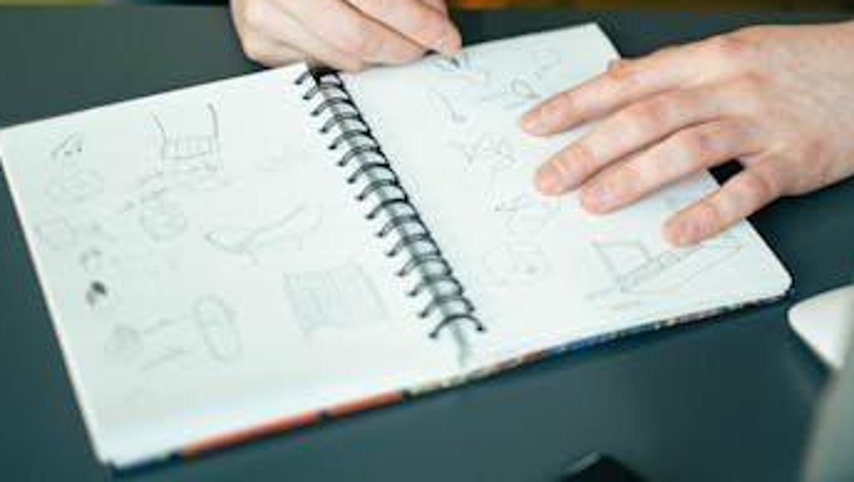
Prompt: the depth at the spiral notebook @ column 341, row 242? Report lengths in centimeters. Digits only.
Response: 85.8

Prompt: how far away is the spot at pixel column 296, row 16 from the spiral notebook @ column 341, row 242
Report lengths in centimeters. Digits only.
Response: 13.3

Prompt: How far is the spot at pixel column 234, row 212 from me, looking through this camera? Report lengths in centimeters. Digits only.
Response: 86.8

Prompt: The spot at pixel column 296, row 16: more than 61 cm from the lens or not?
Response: yes

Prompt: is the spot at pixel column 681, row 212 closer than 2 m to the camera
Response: yes

